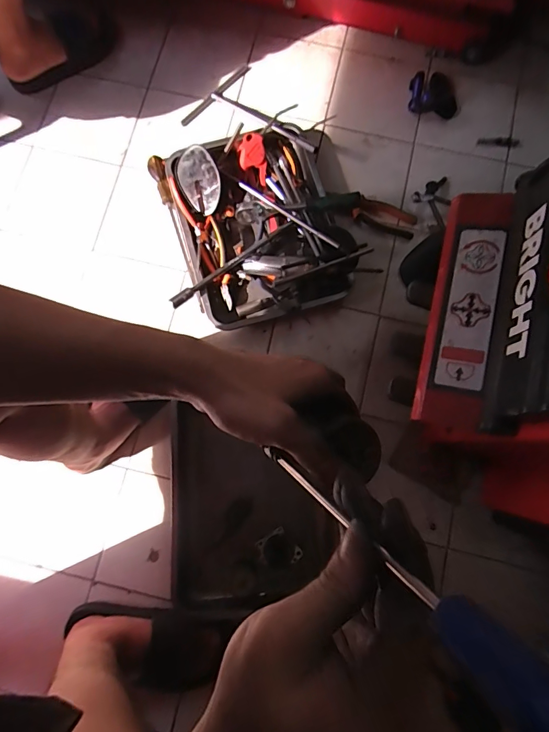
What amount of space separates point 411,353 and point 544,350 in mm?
335

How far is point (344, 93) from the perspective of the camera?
3.109 ft

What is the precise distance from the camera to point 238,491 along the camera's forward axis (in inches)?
30.19

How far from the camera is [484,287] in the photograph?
0.574 m

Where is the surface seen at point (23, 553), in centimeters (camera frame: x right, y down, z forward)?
(-45.9, 34.2, 75.8)

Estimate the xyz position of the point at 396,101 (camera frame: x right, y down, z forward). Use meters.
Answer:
(0.273, -0.595, 0.932)

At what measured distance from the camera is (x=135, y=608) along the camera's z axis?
72.5 cm

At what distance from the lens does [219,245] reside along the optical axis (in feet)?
2.761

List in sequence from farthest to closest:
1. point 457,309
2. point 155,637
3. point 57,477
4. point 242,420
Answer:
point 57,477
point 155,637
point 457,309
point 242,420

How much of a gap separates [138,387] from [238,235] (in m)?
0.672

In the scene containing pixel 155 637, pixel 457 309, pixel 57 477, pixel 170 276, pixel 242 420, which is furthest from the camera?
pixel 170 276

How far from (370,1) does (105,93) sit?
0.616 m

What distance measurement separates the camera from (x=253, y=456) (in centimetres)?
76.2

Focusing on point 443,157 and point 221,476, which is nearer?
point 221,476

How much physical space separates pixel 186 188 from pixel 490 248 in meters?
0.583

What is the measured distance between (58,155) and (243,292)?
1.698 feet

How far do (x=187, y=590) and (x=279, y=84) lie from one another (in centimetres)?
106.0

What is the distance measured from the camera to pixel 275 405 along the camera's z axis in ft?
0.816

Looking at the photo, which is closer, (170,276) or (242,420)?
(242,420)

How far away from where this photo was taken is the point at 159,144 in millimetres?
913

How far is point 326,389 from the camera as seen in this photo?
28.4cm

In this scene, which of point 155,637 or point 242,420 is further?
point 155,637

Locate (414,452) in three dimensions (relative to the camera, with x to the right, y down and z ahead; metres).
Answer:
(0.255, 0.157, 0.758)
